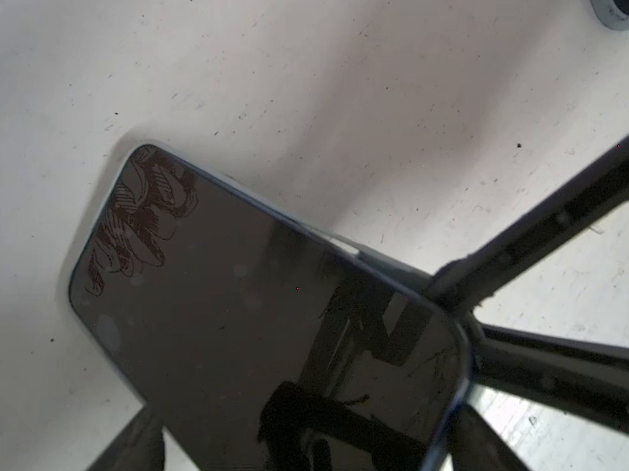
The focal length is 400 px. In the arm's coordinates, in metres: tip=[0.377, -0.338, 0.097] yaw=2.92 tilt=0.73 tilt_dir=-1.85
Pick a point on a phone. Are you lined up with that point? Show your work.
Phone: at (294, 365)
Going straight down, the gripper lands at: (296, 414)
Offset right in the image ≈ 0.000 m
Offset up in the image ≈ 0.011 m
Image right, in the arm's axes = (cos(yaw), sin(yaw)) = (cos(2.92), sin(2.92)) = (-0.976, 0.220)
Image up, in the arm's axes = (-sin(yaw), cos(yaw)) = (-0.220, -0.976)
Move = offset right × image right + offset up × image up = 0.000 × (-0.976, 0.220) + 0.011 × (-0.220, -0.976) = (-0.002, -0.011) m
New position = tip + move = (0.377, -0.338) + (-0.002, -0.011) = (0.375, -0.349) m
Distance to move = √((-0.002)² + (-0.011)²) = 0.011 m
Lined up (within 0.02 m)? 0.011 < 0.02, so yes
